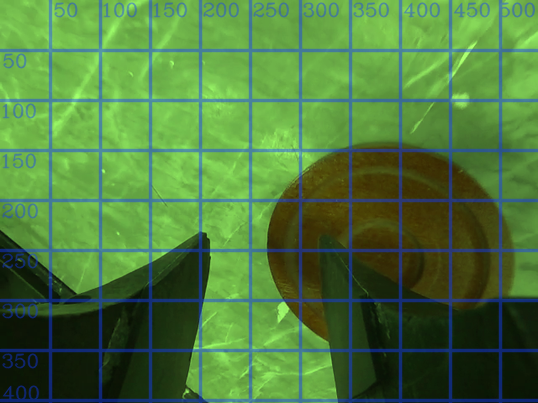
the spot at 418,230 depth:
14.6 cm.
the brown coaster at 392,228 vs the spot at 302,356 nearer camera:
The brown coaster at 392,228.
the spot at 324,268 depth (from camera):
12.8 cm.
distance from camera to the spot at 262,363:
21.4 cm.
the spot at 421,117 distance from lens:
14.2 cm.
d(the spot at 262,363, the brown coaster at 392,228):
12.9 cm.
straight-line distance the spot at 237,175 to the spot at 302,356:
11.6 cm.
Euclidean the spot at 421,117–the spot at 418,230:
4.9 cm.
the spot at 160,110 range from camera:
18.9 cm.
